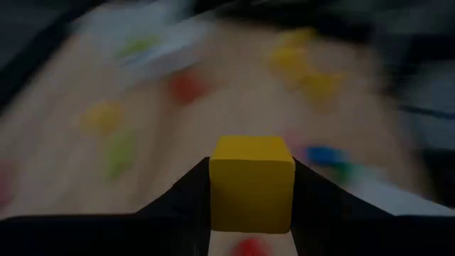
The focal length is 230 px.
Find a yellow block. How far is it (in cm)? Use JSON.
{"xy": [252, 166], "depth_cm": 7.7}
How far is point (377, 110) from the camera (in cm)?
50.2
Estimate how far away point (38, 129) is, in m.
0.370
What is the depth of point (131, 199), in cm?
32.4
